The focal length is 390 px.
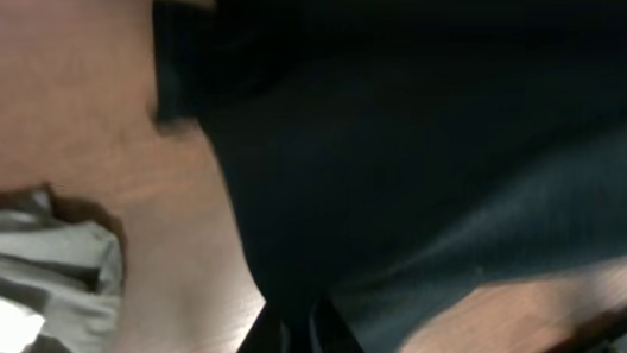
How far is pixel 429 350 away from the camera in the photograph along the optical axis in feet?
1.579

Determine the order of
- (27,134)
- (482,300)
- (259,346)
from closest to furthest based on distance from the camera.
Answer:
(259,346) < (27,134) < (482,300)

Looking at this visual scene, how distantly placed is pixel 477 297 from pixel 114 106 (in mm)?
488

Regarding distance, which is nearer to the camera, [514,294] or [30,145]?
[30,145]

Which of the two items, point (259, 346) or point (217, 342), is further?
point (217, 342)

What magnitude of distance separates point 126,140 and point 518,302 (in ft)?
1.709

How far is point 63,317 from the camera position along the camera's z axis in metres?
0.322

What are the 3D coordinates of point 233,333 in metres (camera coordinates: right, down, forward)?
(-0.089, 0.173, 0.424)

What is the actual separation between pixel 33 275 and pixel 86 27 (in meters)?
0.252

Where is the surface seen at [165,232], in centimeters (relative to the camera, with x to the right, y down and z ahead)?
(-15.9, 6.0, 40.8)

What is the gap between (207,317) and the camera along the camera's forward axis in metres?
0.417

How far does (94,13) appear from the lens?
1.294 feet

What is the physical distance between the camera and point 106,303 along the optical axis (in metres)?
0.339

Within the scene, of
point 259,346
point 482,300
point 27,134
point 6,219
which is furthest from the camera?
point 482,300

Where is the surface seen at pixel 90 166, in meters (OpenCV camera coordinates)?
(-0.232, -0.010, 0.391)

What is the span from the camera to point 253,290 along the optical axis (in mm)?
430

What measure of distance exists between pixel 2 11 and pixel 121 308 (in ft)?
1.074

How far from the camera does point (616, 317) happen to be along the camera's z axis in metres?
0.551

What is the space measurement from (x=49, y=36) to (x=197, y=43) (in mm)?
150

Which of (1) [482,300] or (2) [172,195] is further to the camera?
(1) [482,300]

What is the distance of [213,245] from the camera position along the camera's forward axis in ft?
1.379

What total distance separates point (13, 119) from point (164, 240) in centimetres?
19.4

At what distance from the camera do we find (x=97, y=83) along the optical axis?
1.293 ft
